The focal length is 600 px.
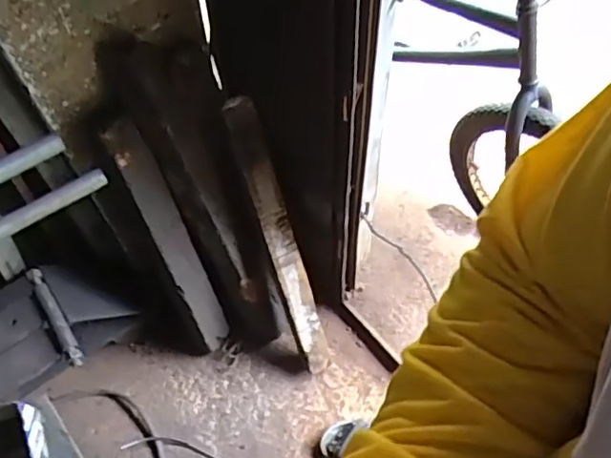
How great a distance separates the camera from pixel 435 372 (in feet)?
1.015

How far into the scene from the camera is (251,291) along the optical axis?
1.245 meters

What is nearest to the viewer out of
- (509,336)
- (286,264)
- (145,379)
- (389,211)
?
(509,336)

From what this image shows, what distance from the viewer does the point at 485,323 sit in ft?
1.015

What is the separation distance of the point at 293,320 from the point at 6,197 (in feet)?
1.989

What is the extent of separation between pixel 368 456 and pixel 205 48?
0.957 meters

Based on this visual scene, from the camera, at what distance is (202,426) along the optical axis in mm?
1281

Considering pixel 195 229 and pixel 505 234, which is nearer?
pixel 505 234

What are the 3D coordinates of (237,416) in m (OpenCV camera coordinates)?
(-0.149, 0.408, 1.298)

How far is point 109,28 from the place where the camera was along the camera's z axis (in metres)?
0.910

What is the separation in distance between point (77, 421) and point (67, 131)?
67.0 centimetres

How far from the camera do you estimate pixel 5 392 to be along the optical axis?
0.941 metres

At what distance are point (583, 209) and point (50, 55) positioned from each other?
811 mm

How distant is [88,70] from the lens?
93.3 centimetres

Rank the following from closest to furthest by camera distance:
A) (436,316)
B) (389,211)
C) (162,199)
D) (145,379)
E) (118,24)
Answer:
1. (436,316)
2. (118,24)
3. (162,199)
4. (145,379)
5. (389,211)

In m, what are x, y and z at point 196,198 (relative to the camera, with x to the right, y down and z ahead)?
(-0.198, -0.054, 1.078)

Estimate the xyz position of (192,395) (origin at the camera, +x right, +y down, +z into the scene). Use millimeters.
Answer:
(-250, 368, 1317)

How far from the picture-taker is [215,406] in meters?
1.307

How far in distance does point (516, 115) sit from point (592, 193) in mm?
972

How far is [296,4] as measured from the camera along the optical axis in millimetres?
780

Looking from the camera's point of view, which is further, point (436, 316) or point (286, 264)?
point (286, 264)

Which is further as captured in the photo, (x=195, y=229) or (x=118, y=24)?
(x=195, y=229)

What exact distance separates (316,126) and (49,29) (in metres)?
0.450
